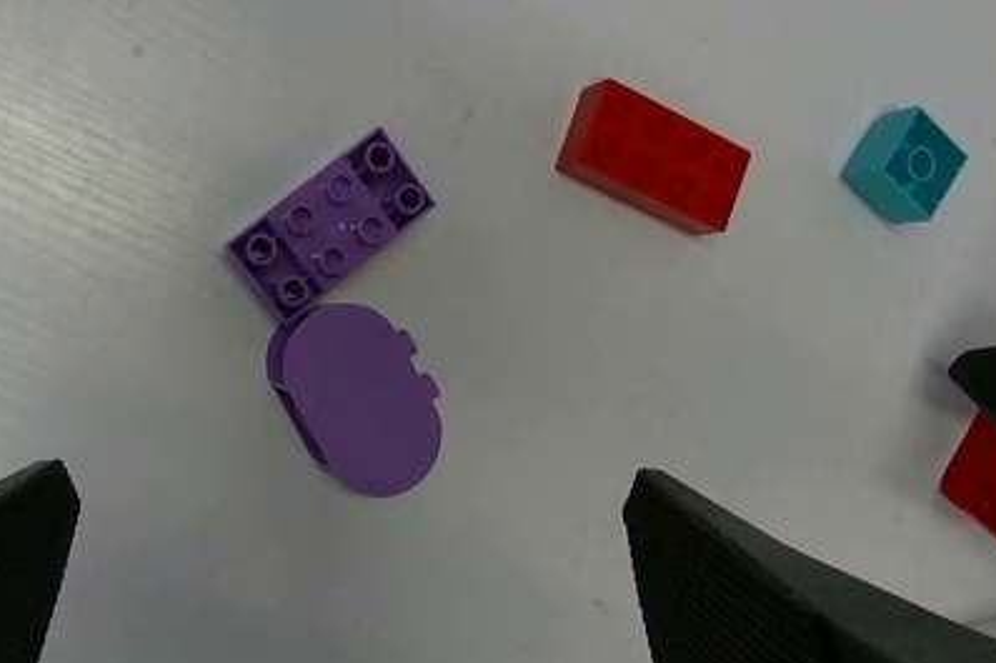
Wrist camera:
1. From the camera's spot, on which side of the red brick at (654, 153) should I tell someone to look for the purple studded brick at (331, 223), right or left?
Left.
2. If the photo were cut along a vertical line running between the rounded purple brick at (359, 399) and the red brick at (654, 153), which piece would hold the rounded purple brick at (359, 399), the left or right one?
Left.
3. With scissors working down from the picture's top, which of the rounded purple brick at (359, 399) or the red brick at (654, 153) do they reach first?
The red brick.
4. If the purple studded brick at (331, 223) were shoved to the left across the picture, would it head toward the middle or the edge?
The edge.
